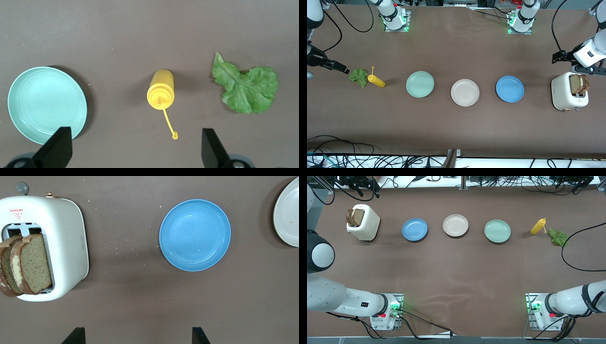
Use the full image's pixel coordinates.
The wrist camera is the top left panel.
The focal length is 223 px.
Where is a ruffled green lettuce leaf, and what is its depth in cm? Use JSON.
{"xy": [246, 86], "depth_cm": 49.8}
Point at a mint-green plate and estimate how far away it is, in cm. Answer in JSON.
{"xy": [46, 103], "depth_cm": 55.0}
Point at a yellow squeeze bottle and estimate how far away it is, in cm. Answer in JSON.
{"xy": [160, 88], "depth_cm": 37.6}
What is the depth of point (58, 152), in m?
0.129
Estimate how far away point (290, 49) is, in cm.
48.9
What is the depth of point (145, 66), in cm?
52.2
